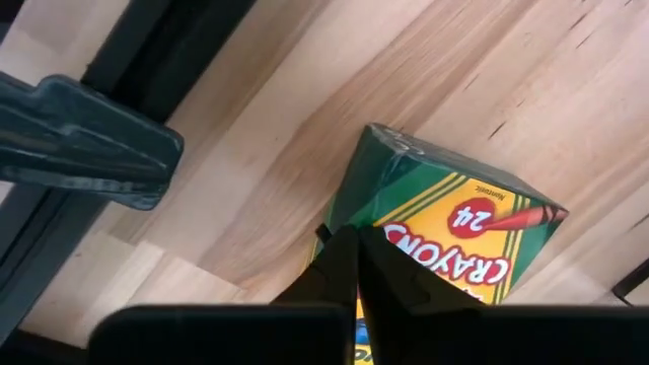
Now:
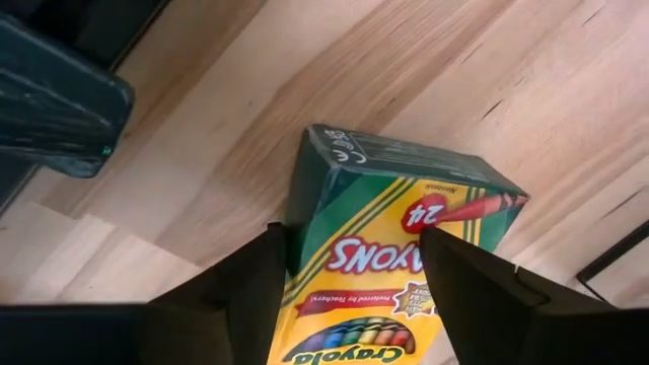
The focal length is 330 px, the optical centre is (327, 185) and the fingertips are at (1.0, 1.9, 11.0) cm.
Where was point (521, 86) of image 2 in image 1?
[523, 107]
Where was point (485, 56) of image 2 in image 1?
[483, 84]
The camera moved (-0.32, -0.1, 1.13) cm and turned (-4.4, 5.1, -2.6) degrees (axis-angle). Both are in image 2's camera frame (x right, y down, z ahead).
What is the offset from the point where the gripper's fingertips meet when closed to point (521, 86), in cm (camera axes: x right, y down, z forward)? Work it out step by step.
Match in image 1: (523, 107)
Lens distortion: small
With the camera's turn undone = (523, 107) rotated by (4.4, -5.1, 2.6) degrees = (492, 92)
Shift in x = 492 - 521 = -29 px
Pixels from centre = 492 - 327 = 165 px
Depth = (focal length · move right - pixels from centre · move ahead) / shift = (330 · (-0.32) - 165 · 1.13) / (-29) = (-105.6 - 186.45) / (-29) = -292.05 / (-29) = 10.1 cm
Right of the camera = (x - centre x) · depth / focal length = (521 - 327) · 10.1 / 330 = 5.9 cm
Down from the camera = (y - centre y) · depth / focal length = (86 - 185) · 10.1 / 330 = -3.0 cm
From the fingertips = (right, down, depth) - fingertips = (5.9, -3.0, 10.1) - (1.0, 1.9, 11.0) = (4.9, -4.9, -0.9) cm
Is that point where the fingertips would close? no
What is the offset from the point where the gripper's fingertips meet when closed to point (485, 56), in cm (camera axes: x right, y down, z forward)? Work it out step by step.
Match in image 1: (483, 84)
Lens distortion: small
With the camera's turn undone = (483, 84) rotated by (4.4, -5.1, 2.6) degrees = (457, 67)
Shift in x = 457 - 485 = -28 px
Pixels from centre = 457 - 327 = 130 px
Depth = (focal length · move right - pixels from centre · move ahead) / shift = (330 · (-0.32) - 130 · 1.13) / (-28) = (-105.6 - 146.9) / (-28) = -252.5 / (-28) = 9.0 cm
Right of the camera = (x - centre x) · depth / focal length = (485 - 327) · 9.0 / 330 = 4.3 cm
Down from the camera = (y - centre y) · depth / focal length = (56 - 185) · 9.0 / 330 = -3.5 cm
From the fingertips = (right, down, depth) - fingertips = (4.3, -3.5, 9.0) - (1.0, 1.9, 11.0) = (3.3, -5.4, -2.0) cm
Is that point where the fingertips would close? no
